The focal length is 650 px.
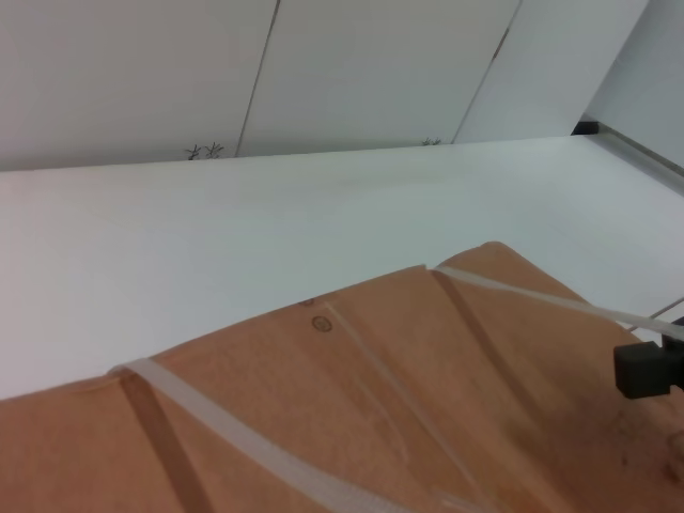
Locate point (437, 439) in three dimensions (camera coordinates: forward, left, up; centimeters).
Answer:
(37.0, -5.8, -10.2)

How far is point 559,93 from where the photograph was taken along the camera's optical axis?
906 mm

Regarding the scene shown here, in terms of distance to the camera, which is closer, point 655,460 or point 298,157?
point 655,460

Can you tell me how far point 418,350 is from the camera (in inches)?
17.00

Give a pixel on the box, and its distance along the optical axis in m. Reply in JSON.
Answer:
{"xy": [353, 429], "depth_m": 0.357}

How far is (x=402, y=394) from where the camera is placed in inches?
15.38

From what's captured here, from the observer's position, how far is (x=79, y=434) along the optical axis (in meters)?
0.31

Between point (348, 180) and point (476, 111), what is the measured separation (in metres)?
0.26

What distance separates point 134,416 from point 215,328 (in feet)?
0.28

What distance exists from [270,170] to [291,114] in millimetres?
63

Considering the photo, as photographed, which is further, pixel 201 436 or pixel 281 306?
pixel 281 306

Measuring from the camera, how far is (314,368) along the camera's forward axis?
15.19 inches

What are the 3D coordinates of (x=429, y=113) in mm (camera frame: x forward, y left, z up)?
(749, -108, 167)

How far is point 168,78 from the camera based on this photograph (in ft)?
1.69

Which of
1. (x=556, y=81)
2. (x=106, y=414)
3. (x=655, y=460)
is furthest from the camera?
(x=556, y=81)

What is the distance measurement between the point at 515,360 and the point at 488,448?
0.307 ft

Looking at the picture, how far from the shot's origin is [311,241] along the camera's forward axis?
51.3cm

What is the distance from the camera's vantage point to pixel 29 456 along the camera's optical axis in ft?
0.96
